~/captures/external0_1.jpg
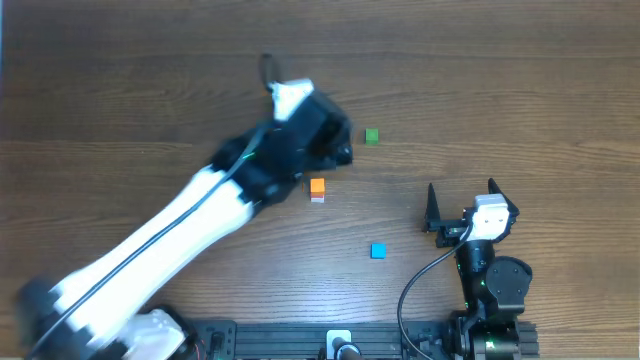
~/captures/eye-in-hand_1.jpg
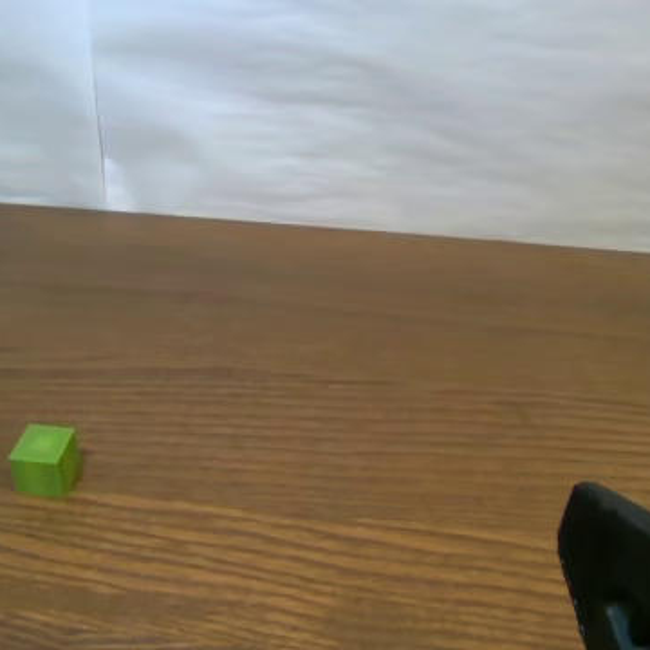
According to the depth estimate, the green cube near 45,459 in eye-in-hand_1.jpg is 30.1 cm from the camera.
